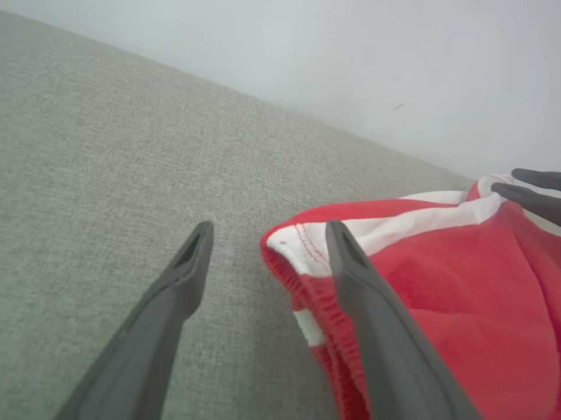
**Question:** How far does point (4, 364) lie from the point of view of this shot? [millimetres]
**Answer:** 82 millimetres

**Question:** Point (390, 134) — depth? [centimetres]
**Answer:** 47.7 centimetres

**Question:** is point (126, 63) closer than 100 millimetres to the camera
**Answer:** no

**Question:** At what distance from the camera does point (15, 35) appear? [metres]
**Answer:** 0.205 metres

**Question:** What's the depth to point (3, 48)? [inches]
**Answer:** 7.4 inches

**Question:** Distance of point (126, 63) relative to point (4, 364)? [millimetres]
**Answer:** 233 millimetres

